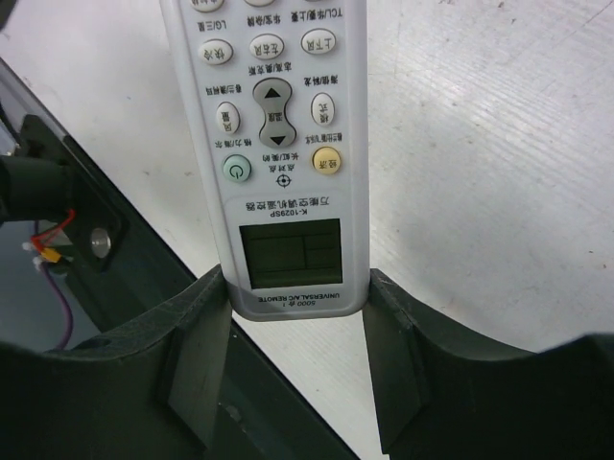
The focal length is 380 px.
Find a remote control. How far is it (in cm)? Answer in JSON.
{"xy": [271, 71], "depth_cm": 9.3}
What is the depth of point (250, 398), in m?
0.302
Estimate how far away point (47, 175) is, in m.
0.357
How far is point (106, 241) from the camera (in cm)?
36.5
